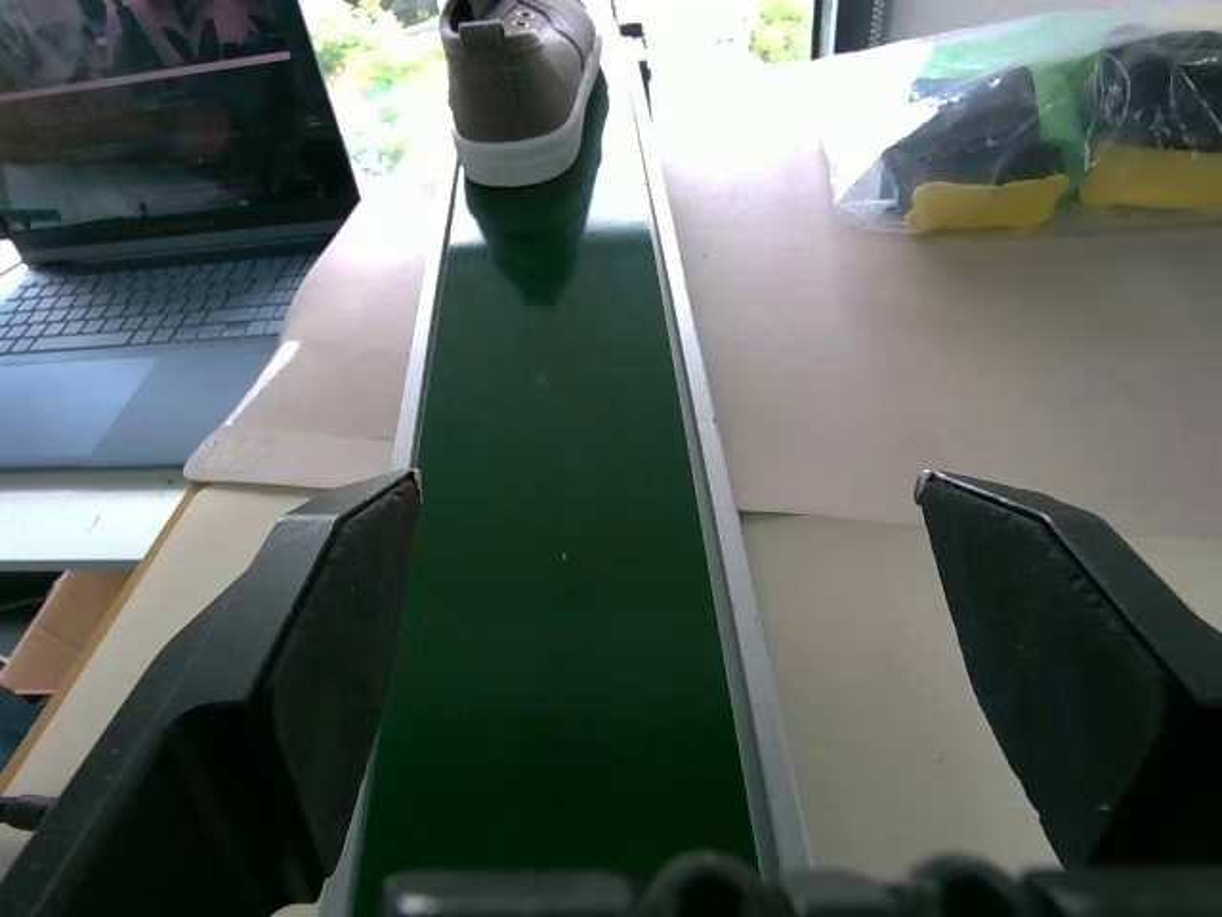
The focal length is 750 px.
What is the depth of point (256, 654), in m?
0.06
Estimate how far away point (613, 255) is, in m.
0.27
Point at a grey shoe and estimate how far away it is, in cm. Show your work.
Pixel: (524, 56)
Endpoints: (451, 93), (589, 93)
Span in pixels = 589 - 451 = 138 px
Actual span ≈ 6.1 cm
Distance = focal length × actual span / span in pixels = 750 × 6.1 / 138 = 33.2 cm
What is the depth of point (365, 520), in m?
0.08
